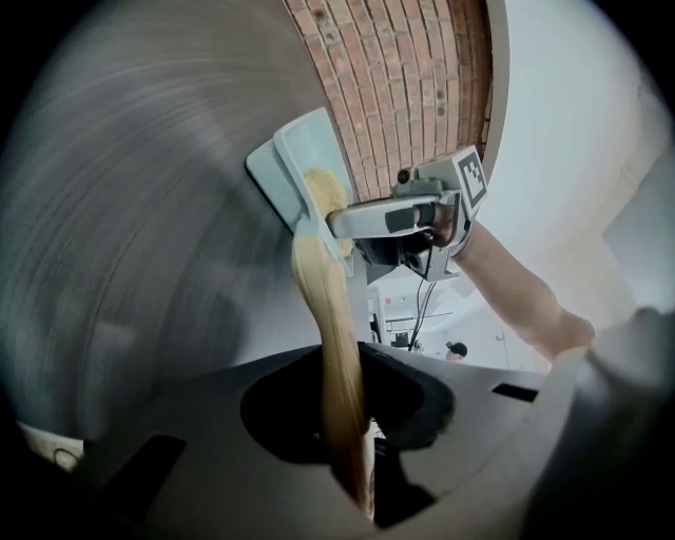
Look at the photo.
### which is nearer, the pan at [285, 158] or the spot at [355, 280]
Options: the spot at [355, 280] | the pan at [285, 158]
the pan at [285, 158]

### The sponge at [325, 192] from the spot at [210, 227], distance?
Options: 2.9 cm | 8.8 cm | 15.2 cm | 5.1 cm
8.8 cm

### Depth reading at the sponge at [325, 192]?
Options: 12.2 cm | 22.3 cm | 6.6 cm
12.2 cm

